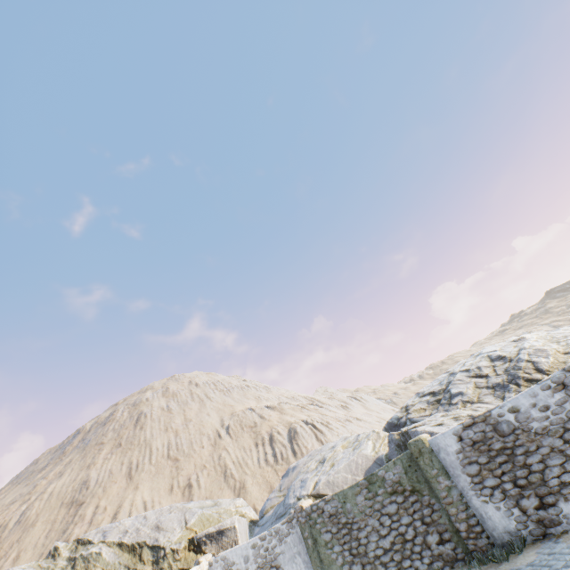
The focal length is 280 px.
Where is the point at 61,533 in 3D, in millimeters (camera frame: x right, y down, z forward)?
(-27643, 30733, 35312)

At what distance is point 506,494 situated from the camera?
26.5 ft

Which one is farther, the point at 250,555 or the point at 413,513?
the point at 250,555

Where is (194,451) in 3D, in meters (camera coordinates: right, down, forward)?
(-14.99, 27.54, 47.25)

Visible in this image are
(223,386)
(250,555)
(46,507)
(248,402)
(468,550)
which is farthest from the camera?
(223,386)

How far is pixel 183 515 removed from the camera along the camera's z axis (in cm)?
1764

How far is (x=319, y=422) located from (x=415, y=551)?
132 feet

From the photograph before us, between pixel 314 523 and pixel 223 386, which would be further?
pixel 223 386

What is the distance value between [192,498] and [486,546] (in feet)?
126

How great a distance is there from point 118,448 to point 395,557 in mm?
58103

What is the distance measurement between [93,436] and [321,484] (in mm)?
67790

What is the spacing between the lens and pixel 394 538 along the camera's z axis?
381 inches

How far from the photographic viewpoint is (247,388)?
257 feet

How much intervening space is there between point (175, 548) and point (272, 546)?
634cm

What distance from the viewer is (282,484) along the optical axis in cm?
1923

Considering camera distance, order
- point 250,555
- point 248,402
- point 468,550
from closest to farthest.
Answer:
point 468,550 → point 250,555 → point 248,402

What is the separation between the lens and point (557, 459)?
756 centimetres

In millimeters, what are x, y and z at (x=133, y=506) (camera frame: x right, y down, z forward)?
(-19165, 27932, 35969)

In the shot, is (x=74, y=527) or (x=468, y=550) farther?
(x=74, y=527)

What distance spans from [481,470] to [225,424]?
54208mm

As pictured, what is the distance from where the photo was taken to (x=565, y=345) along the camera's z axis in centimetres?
1561

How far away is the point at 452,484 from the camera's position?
8852 mm

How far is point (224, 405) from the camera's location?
65.9 metres
